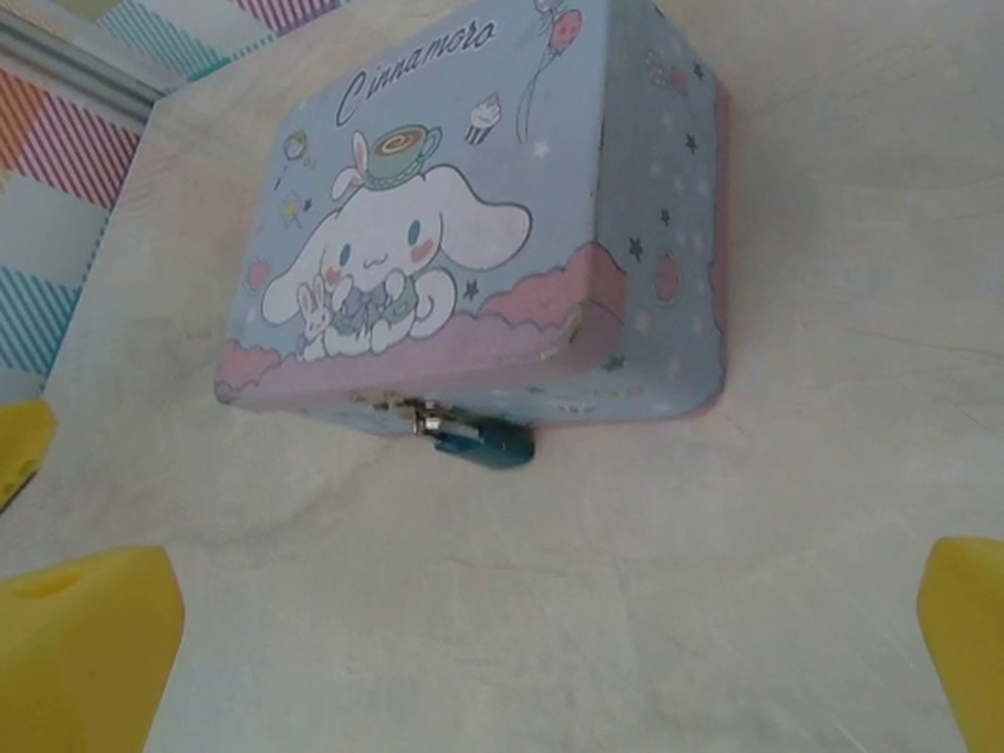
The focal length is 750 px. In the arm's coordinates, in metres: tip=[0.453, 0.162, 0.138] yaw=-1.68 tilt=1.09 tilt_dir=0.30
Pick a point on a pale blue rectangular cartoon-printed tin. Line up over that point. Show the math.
Pale blue rectangular cartoon-printed tin: at (488, 237)
Where the gripper would land: (859, 635)
Offset right in the picture: about -0.054 m
Offset up in the picture: about 0.097 m
Picture right, in the arm's axes = (cos(yaw), sin(yaw)) = (cos(-1.68), sin(-1.68)) = (-0.109, -0.994)
Picture up, in the arm's axes = (-sin(yaw), cos(yaw)) = (0.994, -0.109)
Move = offset right * picture right + offset up * picture up = -0.054 * (-0.109, -0.994) + 0.097 * (0.994, -0.109) = (0.102, 0.043) m
Target = tip + move = (0.453, 0.162) + (0.102, 0.043) = (0.555, 0.205) m
Distance to move = sqrt(0.102^2 + 0.043^2) = 0.111 m
Lined up already (within 0.02 m)? 0.111 >= 0.02, so no
